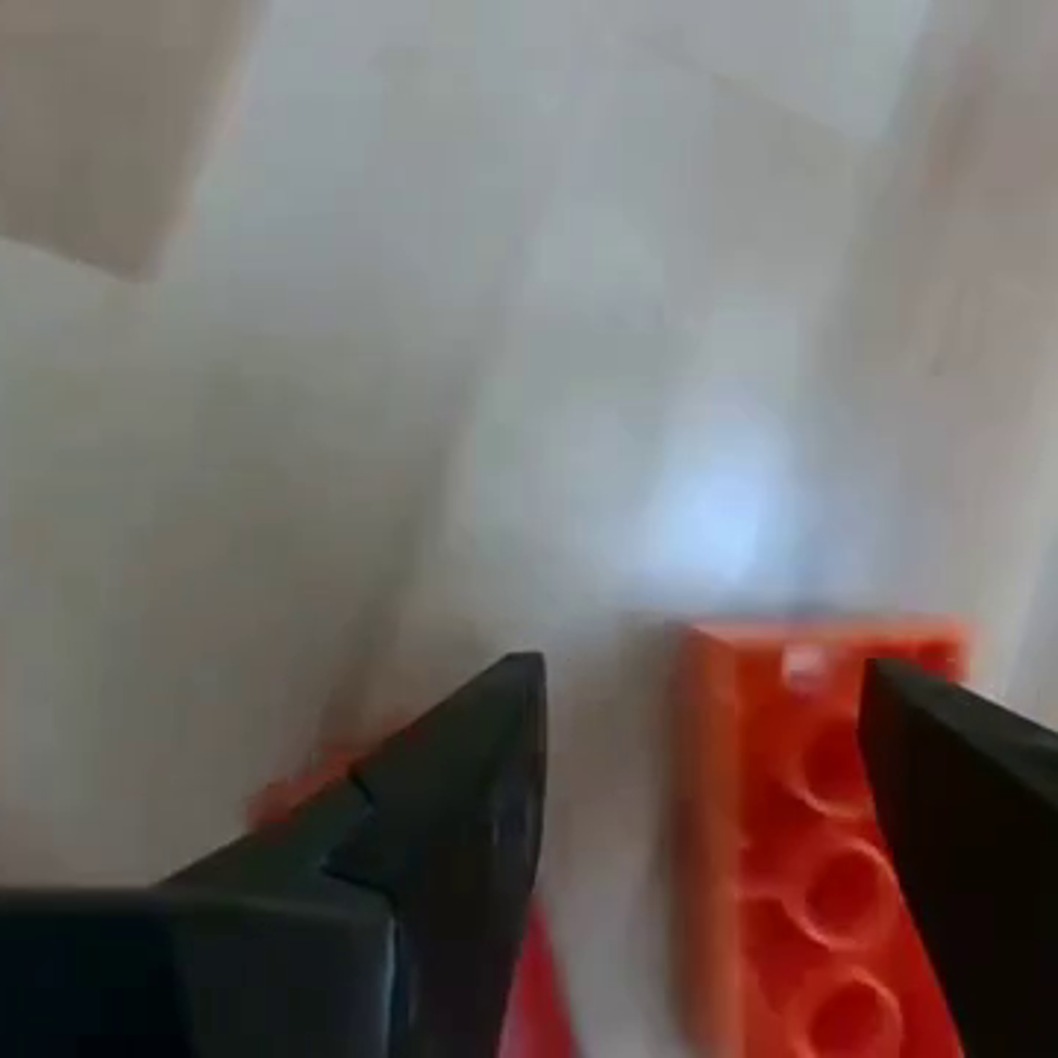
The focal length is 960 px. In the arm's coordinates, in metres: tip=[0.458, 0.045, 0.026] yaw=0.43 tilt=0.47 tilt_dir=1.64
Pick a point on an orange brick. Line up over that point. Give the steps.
Orange brick: at (809, 853)
Spot straight below the gripper: (691, 684)
Error right in the picture ≈ 0.013 m
Error up in the picture ≈ -0.021 m
Picture right, in the arm's axes = (cos(yaw), sin(yaw)) = (cos(0.43), sin(0.43)) = (0.909, 0.417)
Picture up, in the arm's axes = (-sin(yaw), cos(yaw)) = (-0.417, 0.909)
Move = error right * picture right + error up * picture up = 0.013 * (0.909, 0.417) + (-0.021) * (-0.417, 0.909) = (0.021, -0.014) m
New position = tip + move = (0.458, 0.045) + (0.021, -0.014) = (0.479, 0.031) m
Distance to move = sqrt(0.021^2 + (-0.014)^2) = 0.025 m
Lined up to begin with (within 0.02 m)? 0.025 >= 0.02, so no
